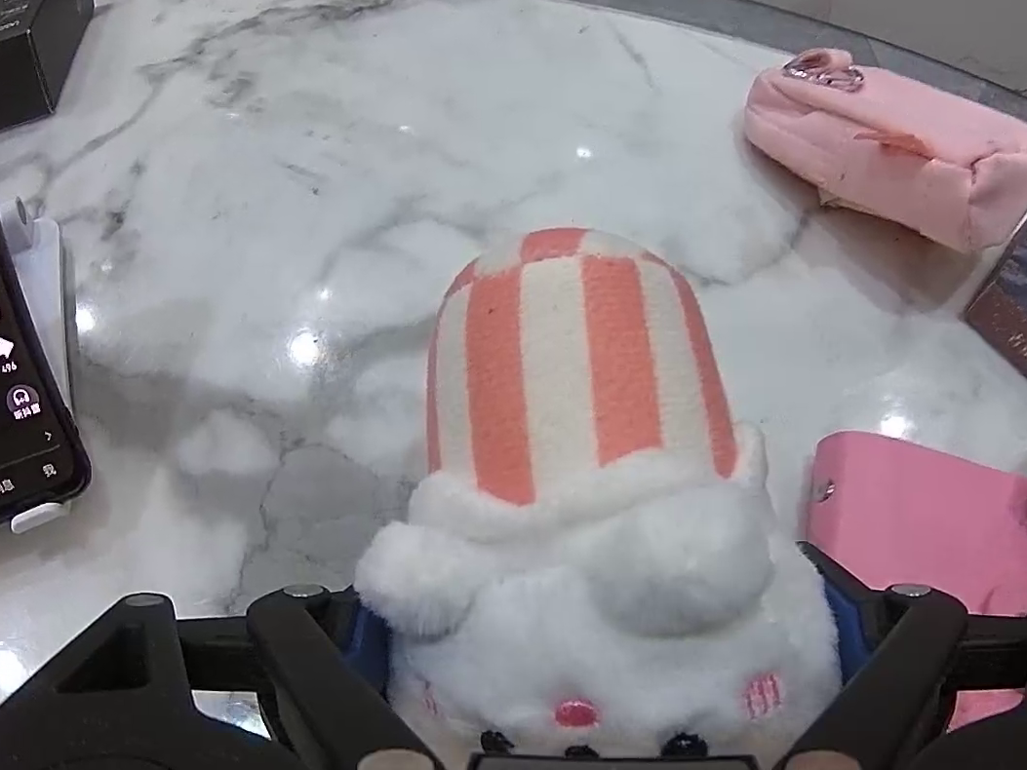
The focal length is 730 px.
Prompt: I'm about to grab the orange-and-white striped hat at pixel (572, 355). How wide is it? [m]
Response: Around 0.047 m

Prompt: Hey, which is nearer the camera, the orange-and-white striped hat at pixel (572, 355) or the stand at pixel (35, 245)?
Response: The orange-and-white striped hat

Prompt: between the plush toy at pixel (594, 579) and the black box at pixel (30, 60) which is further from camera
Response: The black box

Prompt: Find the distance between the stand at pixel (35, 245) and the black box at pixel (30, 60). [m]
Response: Around 0.095 m

